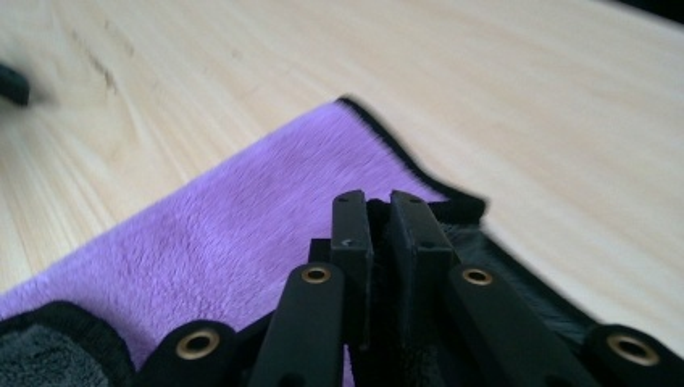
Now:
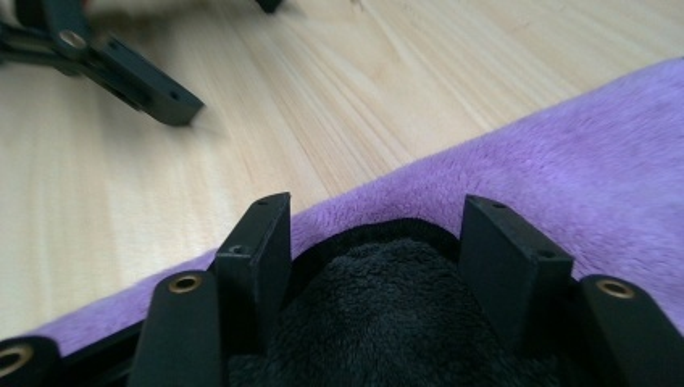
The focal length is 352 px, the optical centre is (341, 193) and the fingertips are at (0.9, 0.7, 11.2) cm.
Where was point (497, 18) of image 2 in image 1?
[232, 86]
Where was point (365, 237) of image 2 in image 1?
[10, 328]
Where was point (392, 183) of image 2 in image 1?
[60, 264]
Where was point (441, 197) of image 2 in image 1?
[93, 272]
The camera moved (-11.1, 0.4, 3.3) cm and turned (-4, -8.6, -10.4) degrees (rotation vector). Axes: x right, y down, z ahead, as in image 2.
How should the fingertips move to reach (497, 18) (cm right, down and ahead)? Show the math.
Same point in image 1: (232, 86)
Lens distortion: small
Without the rotation = (232, 86) rotated by (4, 8.6, 10.4) degrees = (308, 49)
Disparity in x = 308 - 497 = -189 px
Pixels from centre = 308 - 341 = -33 px
Depth = (focal length * move right - pixels from centre * move ahead) / disparity = (352 * (-11.1) - (-33) * 3.3) / (-189) = (-3907.2 - (-108.9)) / (-189) = -3798.3 / (-189) = 20.1 cm
Right of the camera = (x - centre x) * depth / focal length = (497 - 341) * 20.1 / 352 = 8.9 cm
Down from the camera = (y - centre y) * depth / focal length = (18 - 193) * 20.1 / 352 = -10.0 cm
From the fingertips = (right, down, depth) - fingertips = (8.9, -10.0, 20.1) - (0.9, 0.7, 11.2) = (8.0, -10.7, 8.9) cm
Would closing now pinch that exact spot? no
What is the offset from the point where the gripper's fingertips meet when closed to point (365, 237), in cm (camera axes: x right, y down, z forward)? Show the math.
Same point in image 1: (10, 328)
Lens distortion: small
Without the rotation = (10, 328) rotated by (4, 8.6, 10.4) degrees = (88, 238)
Disparity in x = 88 - 365 = -277 px
Pixels from centre = 88 - 341 = -253 px
Depth = (focal length * move right - pixels from centre * move ahead) / disparity = (352 * (-11.1) - (-253) * 3.3) / (-277) = (-3907.2 - (-834.9)) / (-277) = -3072.3 / (-277) = 11.1 cm
Right of the camera = (x - centre x) * depth / focal length = (365 - 341) * 11.1 / 352 = 0.8 cm
Down from the camera = (y - centre y) * depth / focal length = (237 - 193) * 11.1 / 352 = 1.4 cm
From the fingertips = (right, down, depth) - fingertips = (0.8, 1.4, 11.1) - (0.9, 0.7, 11.2) = (-0.1, 0.7, -0.1) cm
Would closing now pinch that exact spot? yes
